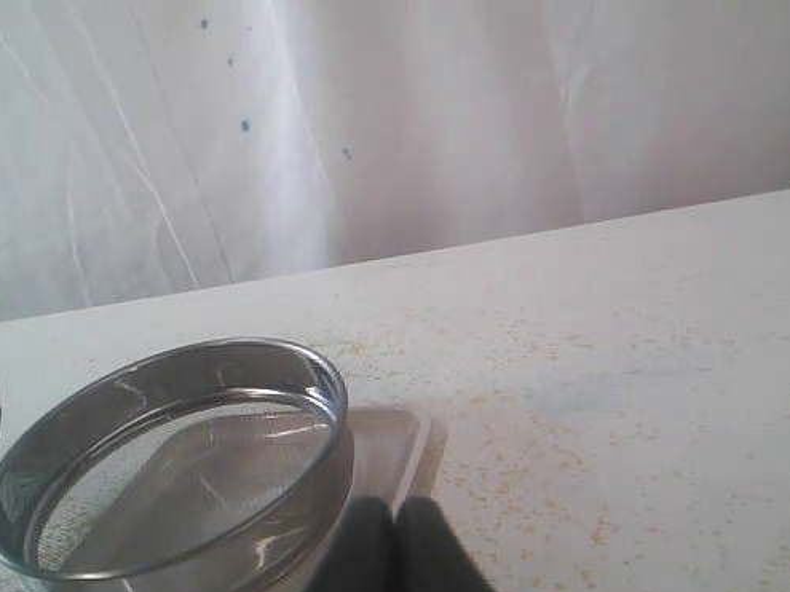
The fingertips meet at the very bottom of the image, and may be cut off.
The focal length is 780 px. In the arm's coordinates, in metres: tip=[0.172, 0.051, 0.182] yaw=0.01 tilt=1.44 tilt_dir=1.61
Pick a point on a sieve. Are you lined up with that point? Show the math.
Sieve: pixel (179, 482)
Spot straight below the gripper: below the image
Gap right in the image: about -0.173 m
Gap up in the image: about 0.316 m
Image right, in the arm's axes = (cos(yaw), sin(yaw)) = (cos(0.01), sin(0.01)) = (1.000, 0.010)
Image up, in the arm's axes = (-sin(yaw), cos(yaw)) = (-0.010, 1.000)
Move = gap right * image right + gap up * image up = -0.173 * (1.000, 0.010) + 0.316 * (-0.010, 1.000) = (-0.176, 0.314) m
Target = tip + move = (0.172, 0.051) + (-0.176, 0.314) = (-0.004, 0.365) m
Length of the move = sqrt((-0.176)^2 + 0.314^2) = 0.360 m
Lined up (within 0.02 m)? 0.360 >= 0.02, so no
